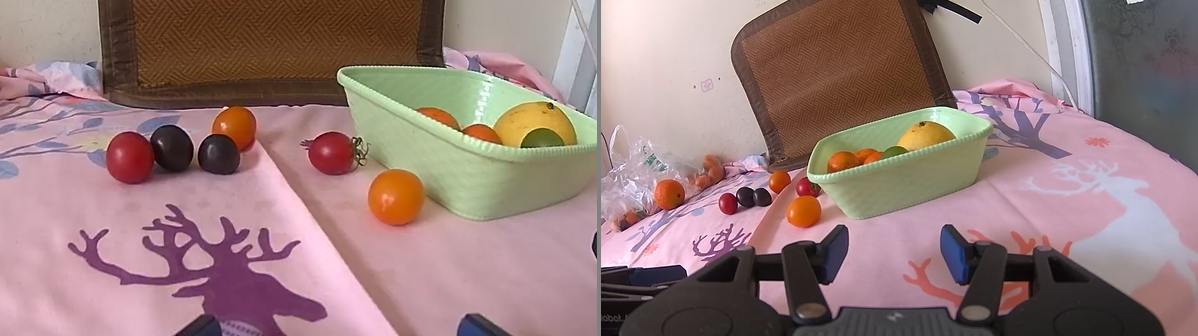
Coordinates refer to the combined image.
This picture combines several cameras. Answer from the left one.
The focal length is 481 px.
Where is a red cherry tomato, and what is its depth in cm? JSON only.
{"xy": [129, 156], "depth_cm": 25.0}
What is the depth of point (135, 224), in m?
0.23
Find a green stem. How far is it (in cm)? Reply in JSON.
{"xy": [359, 150], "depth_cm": 30.8}
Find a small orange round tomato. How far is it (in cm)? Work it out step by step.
Position in the image: (397, 197)
Opposite edges: (368, 190), (423, 205)
Apparent span = sqrt((423 - 368)^2 + (205 - 190)^2) = 57 px
Physical span ≈ 3.1 cm
Depth = focal length * physical span / apparent span = 481 * 3.1 / 57 = 26.2 cm
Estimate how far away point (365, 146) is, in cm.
31.8
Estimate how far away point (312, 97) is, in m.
0.45
